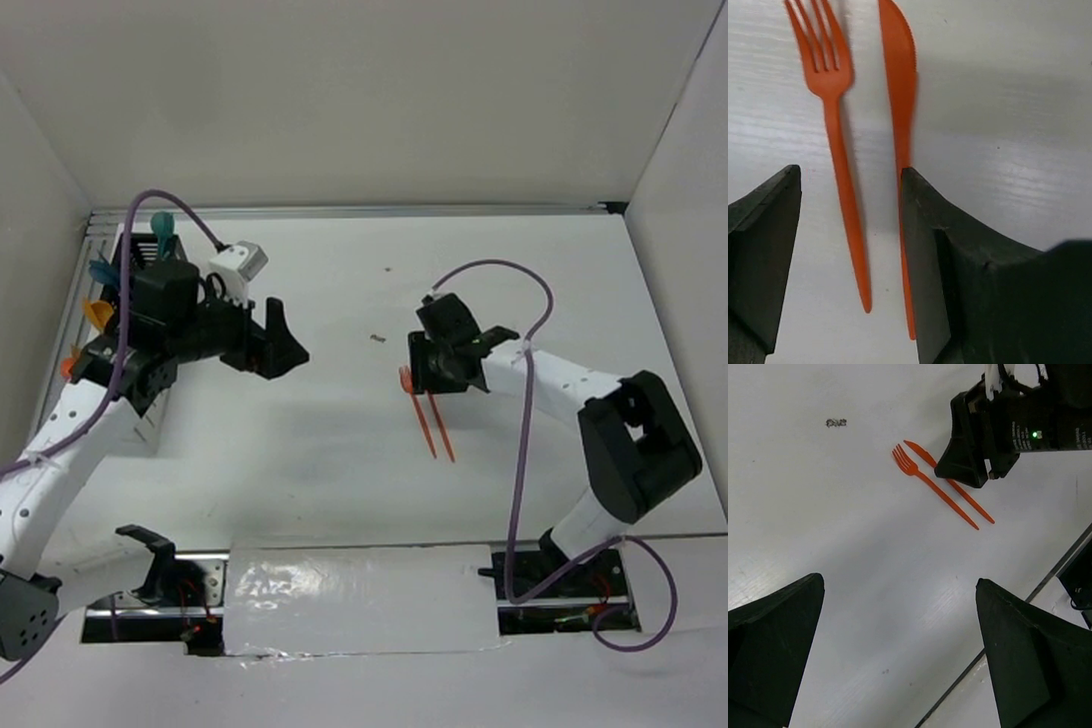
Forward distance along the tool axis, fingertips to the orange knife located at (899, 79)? 4.6 centimeters
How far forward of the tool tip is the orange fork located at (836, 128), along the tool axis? 3.5 centimeters
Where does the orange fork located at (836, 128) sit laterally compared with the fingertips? Left: 0.8 centimeters
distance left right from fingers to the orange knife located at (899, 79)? Right: 2.1 centimeters
